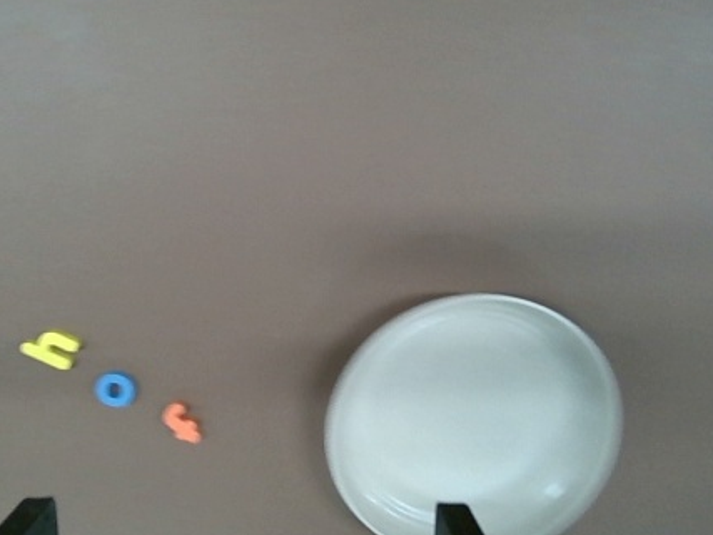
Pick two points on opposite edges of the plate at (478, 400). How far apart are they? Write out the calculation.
Real size ≈ 20.2 cm
Edges: (326, 425), (620, 425)
Apparent size = 620 − 326 = 294 px
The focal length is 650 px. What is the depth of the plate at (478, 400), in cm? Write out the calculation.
Distance from the camera = focal length × real size / apparent size = 650 × 20.2 / 294 = 44.7 cm
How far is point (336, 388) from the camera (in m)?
0.454
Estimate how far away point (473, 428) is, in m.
0.459
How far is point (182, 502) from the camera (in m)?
0.474
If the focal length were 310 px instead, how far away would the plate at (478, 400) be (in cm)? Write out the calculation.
Distance from the camera = focal length × real size / apparent size = 310 × 20.2 / 294 = 21.3 cm
